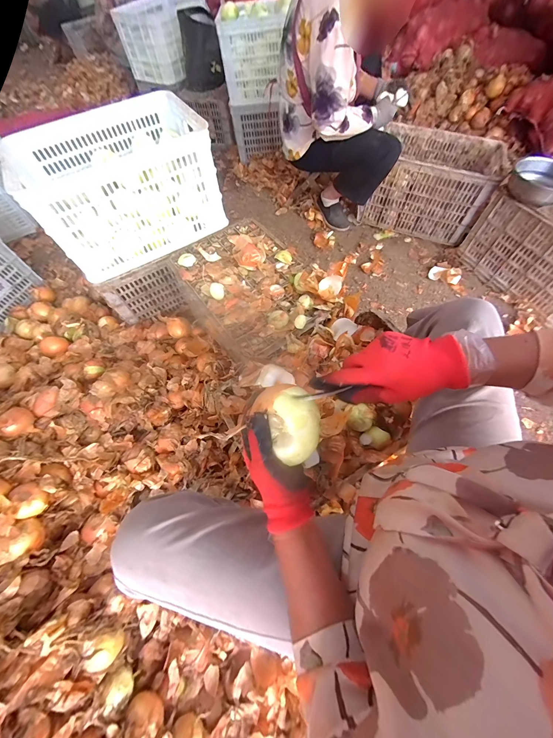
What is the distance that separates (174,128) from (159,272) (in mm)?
444

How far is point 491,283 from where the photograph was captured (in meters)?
1.03

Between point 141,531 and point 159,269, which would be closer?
point 141,531

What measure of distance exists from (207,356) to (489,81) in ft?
5.80

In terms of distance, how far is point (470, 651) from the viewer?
0.16 metres

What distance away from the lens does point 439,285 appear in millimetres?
1068

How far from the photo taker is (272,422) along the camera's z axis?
34.7cm

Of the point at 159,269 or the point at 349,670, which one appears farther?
the point at 159,269

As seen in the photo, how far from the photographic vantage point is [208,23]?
123.0 cm

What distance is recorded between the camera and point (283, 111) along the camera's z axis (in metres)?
0.98

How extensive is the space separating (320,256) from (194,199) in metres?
0.62

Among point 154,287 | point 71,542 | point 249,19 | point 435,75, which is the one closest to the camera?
point 71,542

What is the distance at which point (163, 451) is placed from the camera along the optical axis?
0.79m

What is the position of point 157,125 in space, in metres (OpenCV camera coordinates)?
(-0.373, -0.763, 0.829)

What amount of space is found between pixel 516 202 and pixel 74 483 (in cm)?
150.9

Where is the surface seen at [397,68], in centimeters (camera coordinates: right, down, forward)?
(64.7, -160.7, 142.9)

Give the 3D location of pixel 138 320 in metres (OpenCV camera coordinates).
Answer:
(-0.509, -0.178, 0.982)

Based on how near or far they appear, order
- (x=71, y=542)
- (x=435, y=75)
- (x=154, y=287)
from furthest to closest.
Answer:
(x=435, y=75)
(x=154, y=287)
(x=71, y=542)

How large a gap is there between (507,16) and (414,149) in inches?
40.21

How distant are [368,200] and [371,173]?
0.14 metres

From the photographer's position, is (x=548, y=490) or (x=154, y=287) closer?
(x=548, y=490)

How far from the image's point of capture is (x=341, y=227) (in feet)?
4.15

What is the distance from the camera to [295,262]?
0.81 meters
